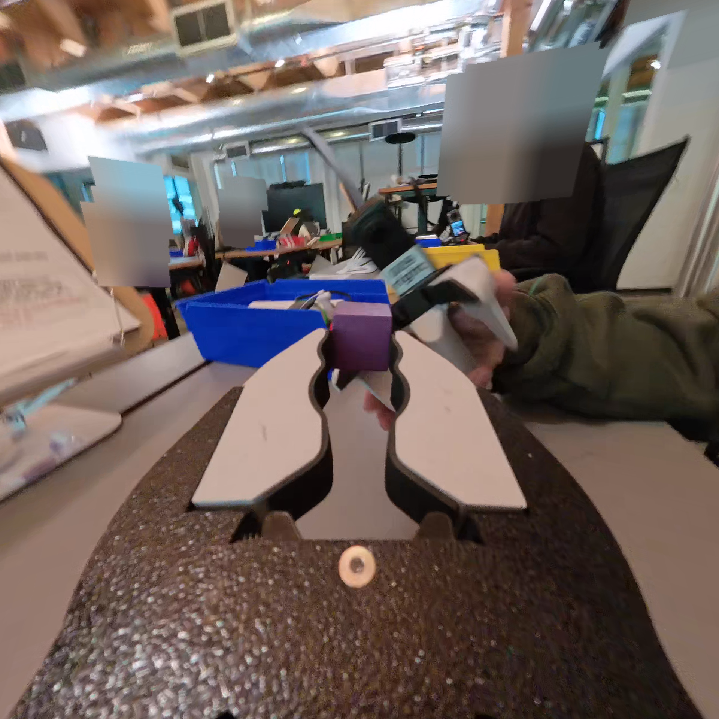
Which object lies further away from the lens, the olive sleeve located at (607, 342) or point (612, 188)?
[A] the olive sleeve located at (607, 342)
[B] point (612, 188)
[B] point (612, 188)
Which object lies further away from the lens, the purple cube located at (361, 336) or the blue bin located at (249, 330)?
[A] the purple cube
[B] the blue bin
[B] the blue bin
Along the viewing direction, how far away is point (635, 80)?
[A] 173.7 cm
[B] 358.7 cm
[B] 358.7 cm
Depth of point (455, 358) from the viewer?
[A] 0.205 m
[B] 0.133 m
[A] 0.205 m
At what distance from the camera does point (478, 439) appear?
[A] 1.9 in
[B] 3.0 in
[B] 3.0 in
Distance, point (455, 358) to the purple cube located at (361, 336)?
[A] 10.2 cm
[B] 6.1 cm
[A] 10.2 cm
